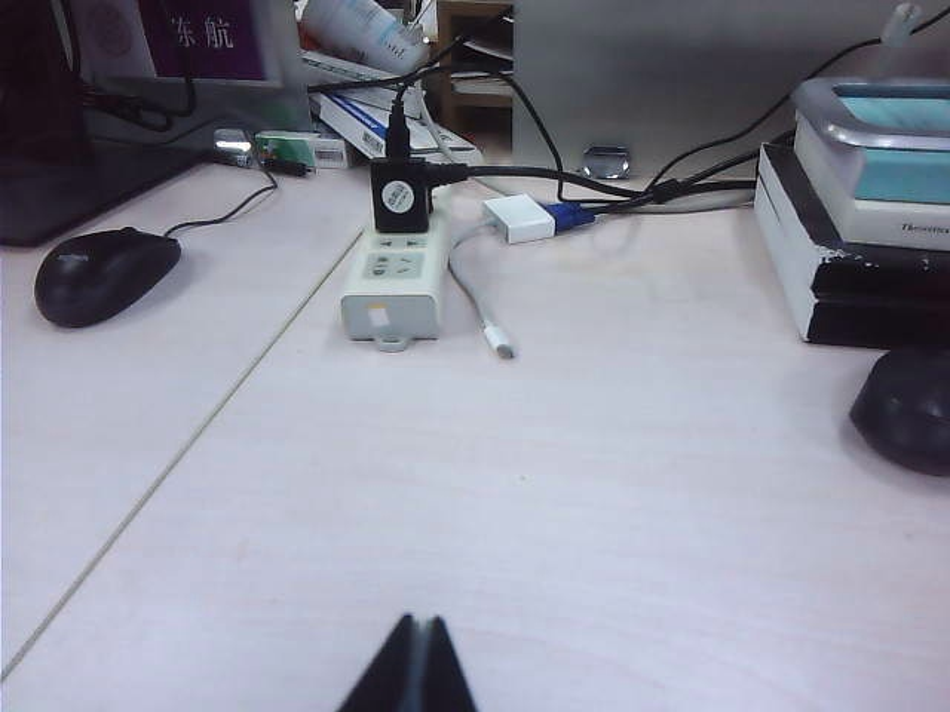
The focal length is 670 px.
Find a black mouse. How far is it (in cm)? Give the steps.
Location: (94, 275)
Opposite edges: (94, 234), (120, 310)
Size in the image = sqrt((120 - 94)^2 + (310 - 234)^2) = 80 px
Actual size: about 3.1 cm
Distance from the camera = focal length * actual size / size in the image = 670 * 3.1 / 80 = 26.0 cm
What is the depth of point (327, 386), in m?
0.229
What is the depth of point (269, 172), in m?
0.377
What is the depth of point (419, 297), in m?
0.234
